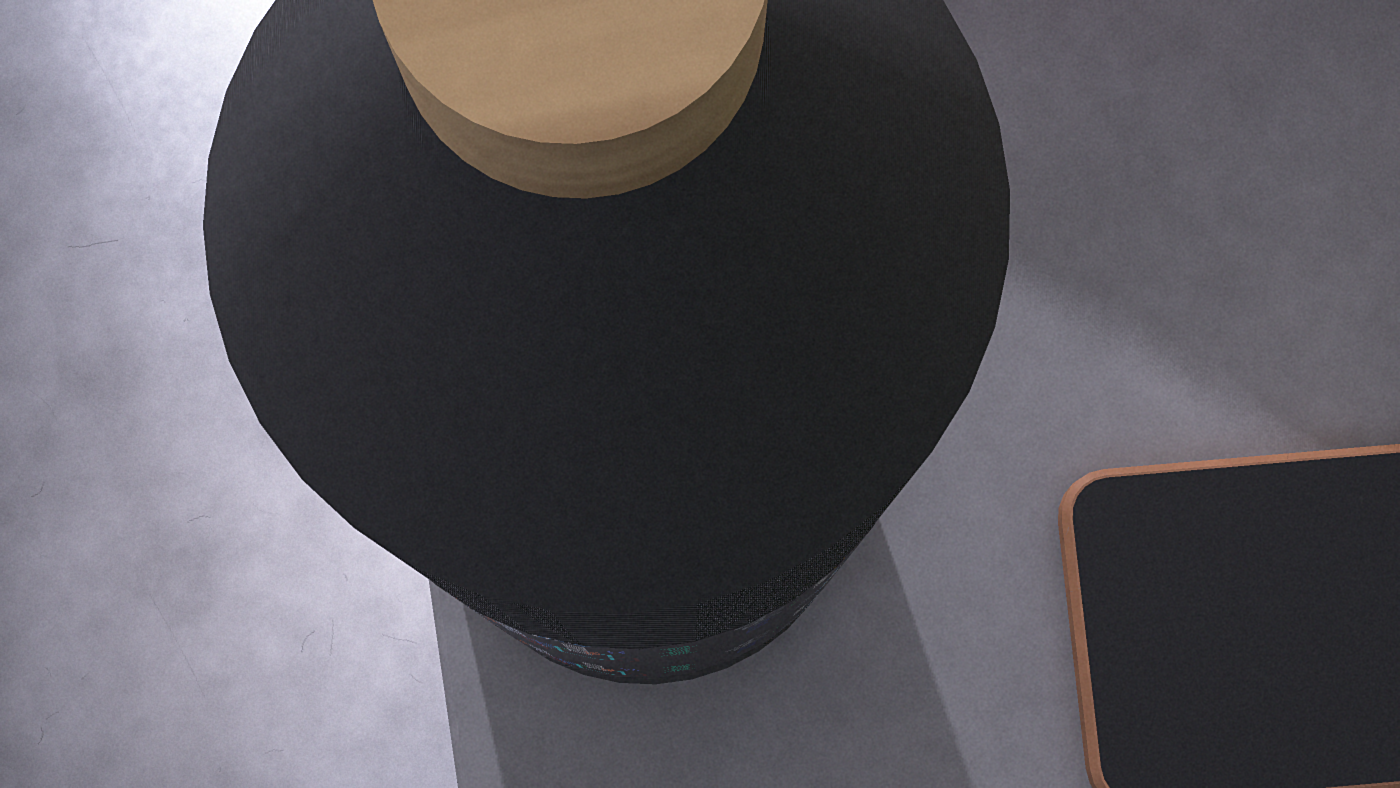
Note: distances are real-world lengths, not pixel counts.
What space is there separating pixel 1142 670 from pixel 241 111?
0.277 metres

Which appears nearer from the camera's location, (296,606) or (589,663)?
(589,663)

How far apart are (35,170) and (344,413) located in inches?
43.07

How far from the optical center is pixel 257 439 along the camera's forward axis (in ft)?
4.028

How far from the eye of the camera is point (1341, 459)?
46.3 cm

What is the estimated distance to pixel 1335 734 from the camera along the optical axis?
0.453 m

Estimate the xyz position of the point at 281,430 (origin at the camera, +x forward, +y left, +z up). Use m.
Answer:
(0.233, 0.044, -0.004)

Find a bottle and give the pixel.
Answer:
(609, 294)

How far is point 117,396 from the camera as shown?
48.47 inches

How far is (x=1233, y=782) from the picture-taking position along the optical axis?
0.452 meters

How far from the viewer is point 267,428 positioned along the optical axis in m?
0.235

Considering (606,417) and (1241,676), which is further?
(1241,676)

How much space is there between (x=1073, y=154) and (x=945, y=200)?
0.267 meters

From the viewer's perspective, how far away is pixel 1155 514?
46.1 centimetres

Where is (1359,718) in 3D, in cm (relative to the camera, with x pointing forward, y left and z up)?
(45.4, -13.6, -6.7)

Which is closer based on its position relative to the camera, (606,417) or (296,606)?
(606,417)

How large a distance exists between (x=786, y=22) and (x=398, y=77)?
3.4cm

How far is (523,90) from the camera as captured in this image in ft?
0.528
